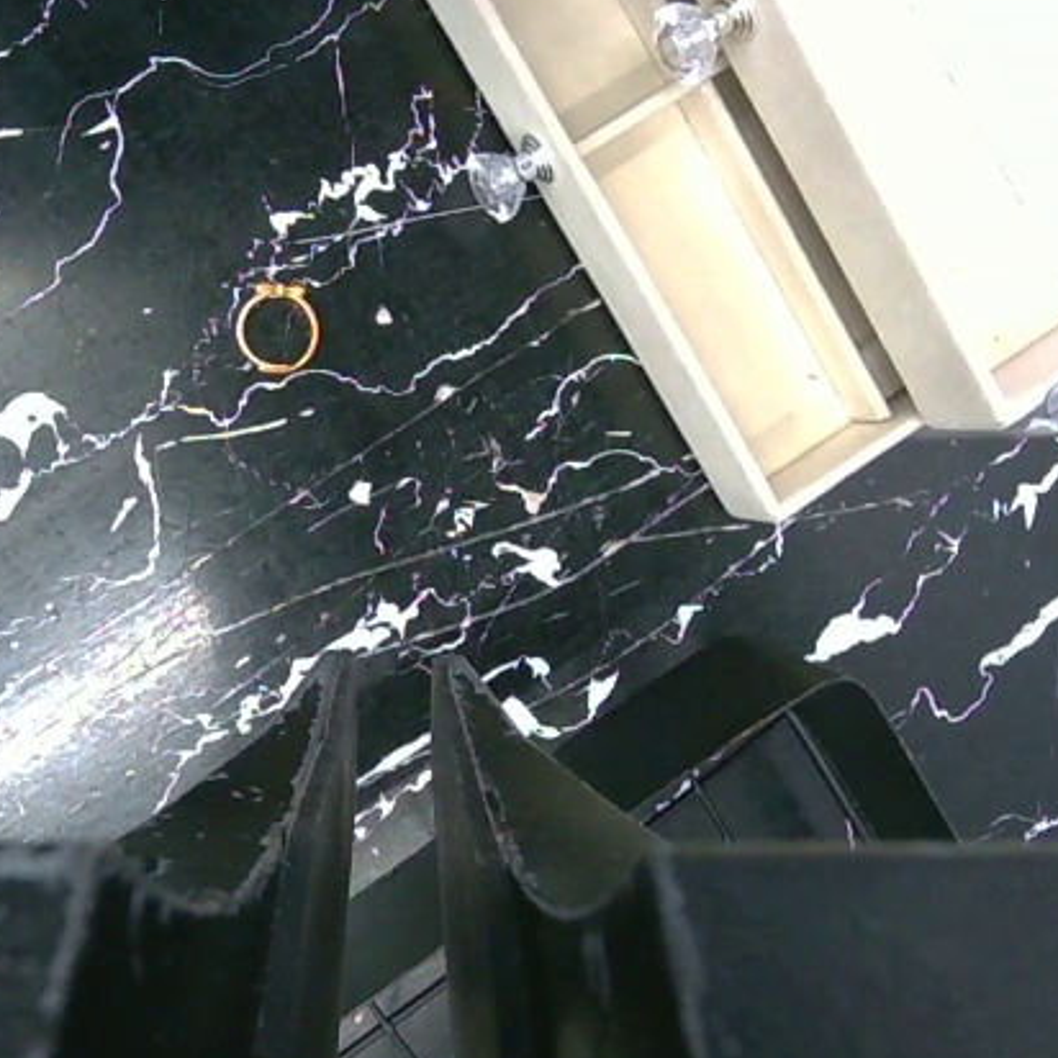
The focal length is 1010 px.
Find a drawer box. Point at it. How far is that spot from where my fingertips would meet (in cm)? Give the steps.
Where the fingertips would meet: pixel (390, 676), depth: about 14.9 cm
Drawer box: pixel (784, 394), depth: about 28.8 cm
Ahead = object depth - fingertip depth = 28.8 - 14.9 = 13.9 cm
Right of the fingertips: about 11.1 cm
Down from the fingertips: about -6.3 cm
Straight-line distance = sqrt(ahead^2 + right^2 + down^2) = sqrt(13.9^2 + 11.1^2 + (-6.3)^2) = 18.9 cm
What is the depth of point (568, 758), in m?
0.26
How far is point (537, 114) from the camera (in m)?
0.25
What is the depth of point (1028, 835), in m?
0.32
